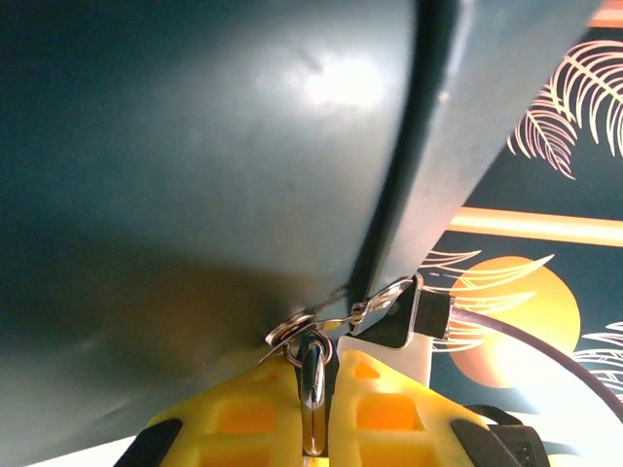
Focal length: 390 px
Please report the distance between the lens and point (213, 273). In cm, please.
5.4 centimetres.

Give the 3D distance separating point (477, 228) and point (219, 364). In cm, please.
65.0 centimetres.

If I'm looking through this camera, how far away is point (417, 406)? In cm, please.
6.8 centimetres.

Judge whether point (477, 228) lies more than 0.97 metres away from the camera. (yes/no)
No.

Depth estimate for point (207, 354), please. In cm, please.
7.5 centimetres.

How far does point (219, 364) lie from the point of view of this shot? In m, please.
0.082 metres.

